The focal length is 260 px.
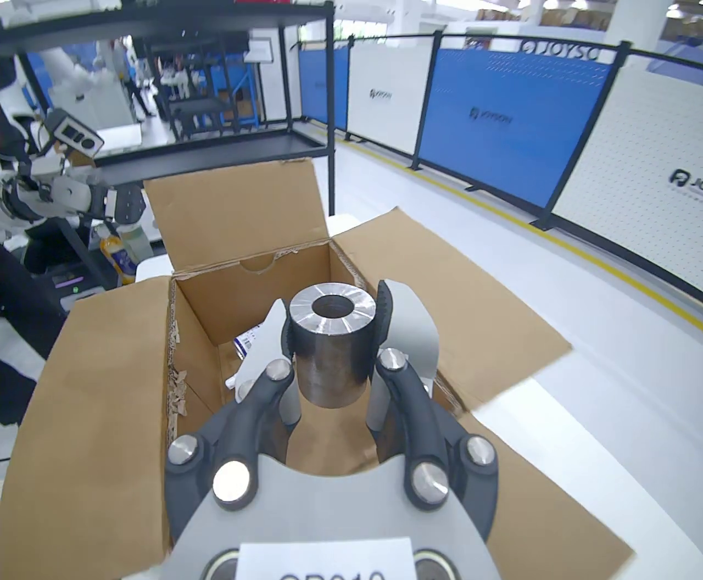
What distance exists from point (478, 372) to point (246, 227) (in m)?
0.327

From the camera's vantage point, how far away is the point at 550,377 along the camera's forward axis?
1096mm

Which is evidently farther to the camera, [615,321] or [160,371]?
[615,321]

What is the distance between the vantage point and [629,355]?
1.158 metres

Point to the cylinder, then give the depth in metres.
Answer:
(332, 352), 0.103 metres

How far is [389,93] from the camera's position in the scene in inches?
108.97

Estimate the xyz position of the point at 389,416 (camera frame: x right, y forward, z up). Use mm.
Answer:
(14, 81, -39)

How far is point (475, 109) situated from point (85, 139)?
2756 mm

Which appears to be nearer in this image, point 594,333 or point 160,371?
point 160,371

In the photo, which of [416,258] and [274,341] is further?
[416,258]

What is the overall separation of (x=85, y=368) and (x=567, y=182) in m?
2.632

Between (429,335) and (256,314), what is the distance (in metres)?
0.390

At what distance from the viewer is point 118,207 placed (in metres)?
0.363

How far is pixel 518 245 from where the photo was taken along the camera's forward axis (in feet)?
5.887

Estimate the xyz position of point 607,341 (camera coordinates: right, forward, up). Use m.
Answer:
(1.280, 1.216, -0.259)

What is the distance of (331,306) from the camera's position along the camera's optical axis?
11.8 centimetres

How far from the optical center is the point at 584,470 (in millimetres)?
304

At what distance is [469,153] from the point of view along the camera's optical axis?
241.4 centimetres
